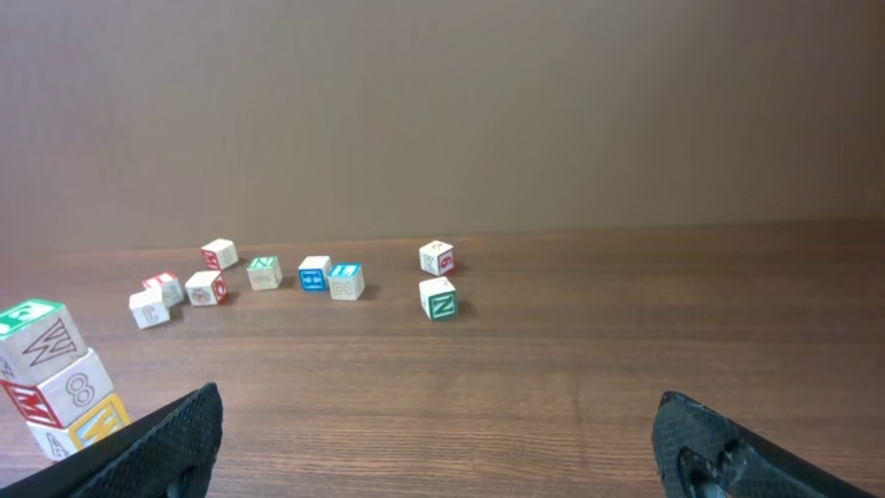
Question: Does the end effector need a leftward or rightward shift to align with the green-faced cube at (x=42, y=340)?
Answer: Left.

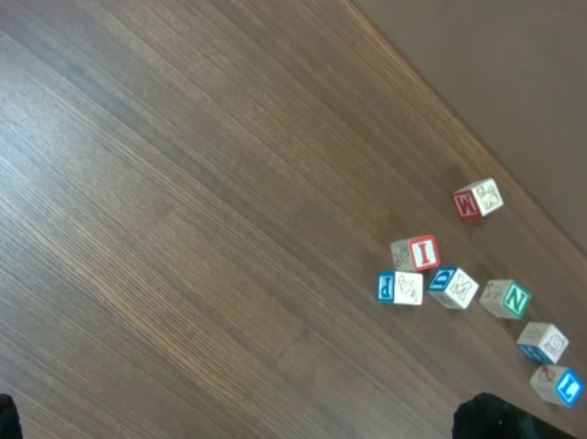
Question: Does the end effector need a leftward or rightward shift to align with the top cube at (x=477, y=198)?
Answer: Right.

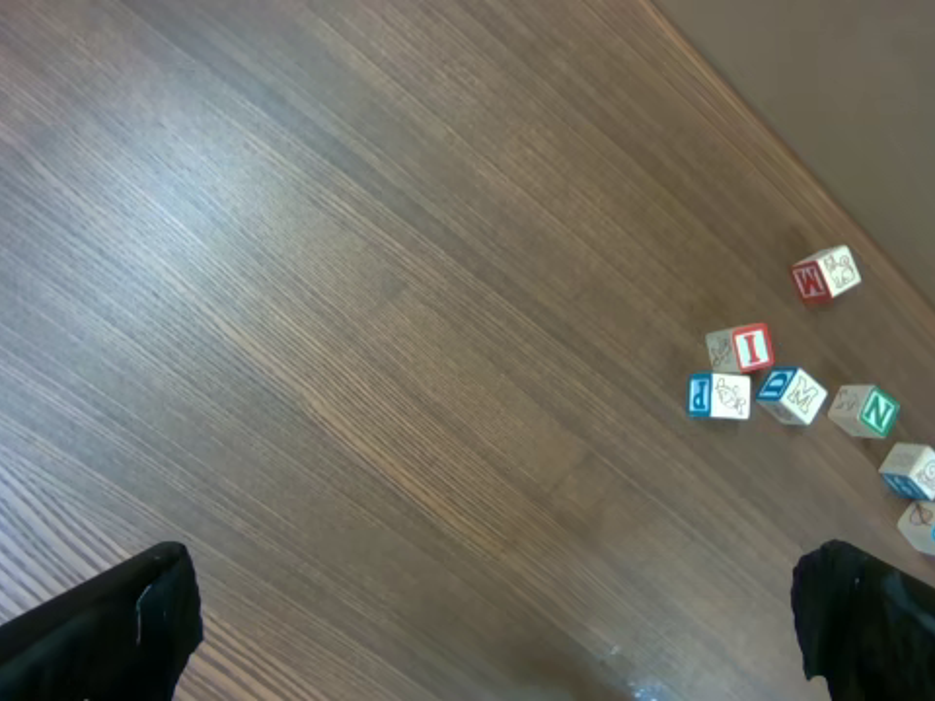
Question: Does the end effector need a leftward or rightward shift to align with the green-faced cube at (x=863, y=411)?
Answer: Right.

